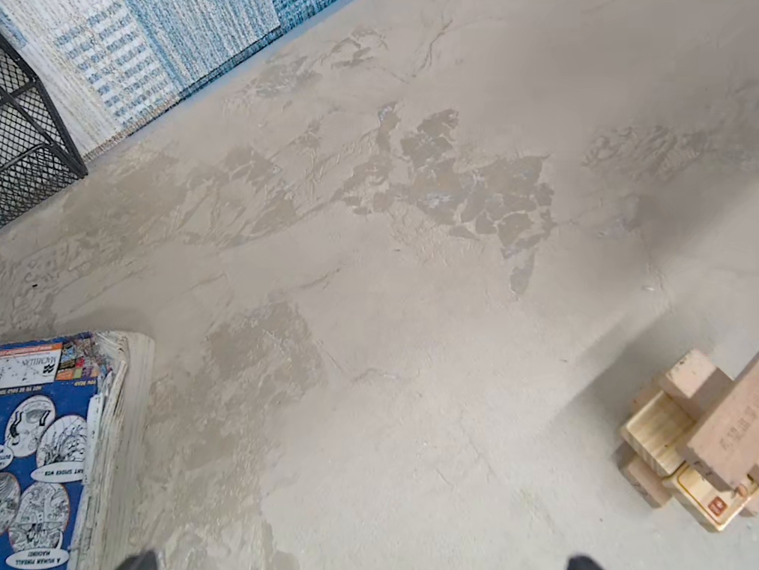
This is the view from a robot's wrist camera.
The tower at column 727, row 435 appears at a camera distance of 24.2 cm.
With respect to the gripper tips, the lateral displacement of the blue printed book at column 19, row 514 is 21.4 cm to the left.
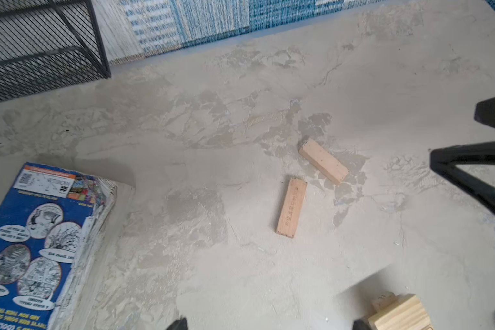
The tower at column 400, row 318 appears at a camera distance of 23.6 cm.
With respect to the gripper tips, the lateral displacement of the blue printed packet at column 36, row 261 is 25.0 cm to the left.
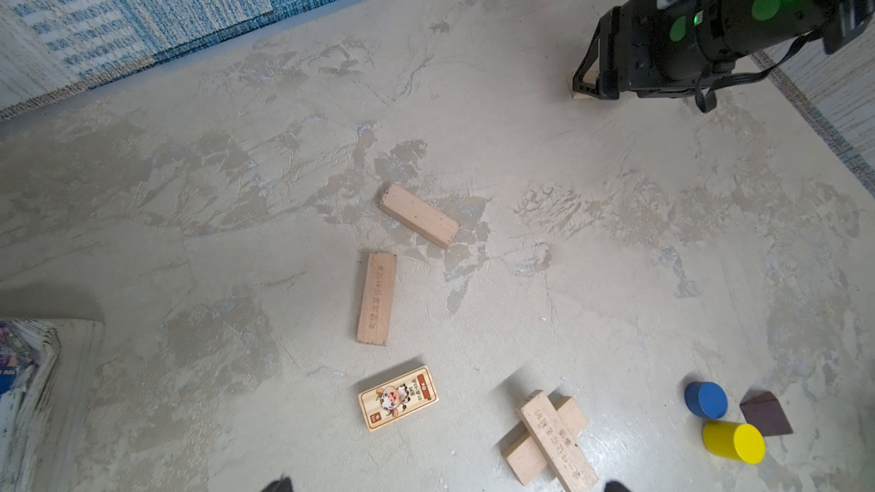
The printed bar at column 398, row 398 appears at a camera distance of 26.2 cm.
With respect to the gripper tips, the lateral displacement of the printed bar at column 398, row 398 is 3.7 cm to the left.
